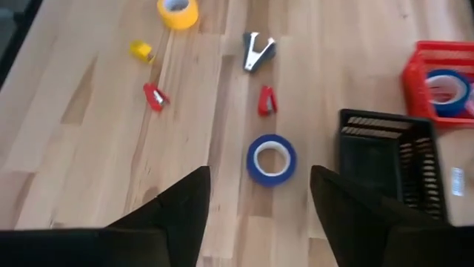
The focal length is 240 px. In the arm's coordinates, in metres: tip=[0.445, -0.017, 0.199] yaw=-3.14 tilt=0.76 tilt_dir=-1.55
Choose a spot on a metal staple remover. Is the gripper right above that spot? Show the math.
Metal staple remover: pixel (252, 58)
Where the gripper would land: (252, 213)
Gap right in the image: about 0.003 m
Gap up in the image: about 0.212 m
Image right, in the arm's axes = (cos(yaw), sin(yaw)) = (cos(-3.14), sin(-3.14)) = (-1.000, -0.002)
Image up, in the arm's axes = (-sin(yaw), cos(yaw)) = (0.002, -1.000)
Move = gap right * image right + gap up * image up = 0.003 * (-1.000, -0.002) + 0.212 * (0.002, -1.000) = (-0.003, -0.212) m
Target = tip + move = (0.445, -0.017) + (-0.003, -0.212) = (0.442, -0.229) m
Length of the move = sqrt((-0.003)^2 + (-0.212)^2) = 0.212 m
Lined up (within 0.02 m)? 0.212 >= 0.02, so no
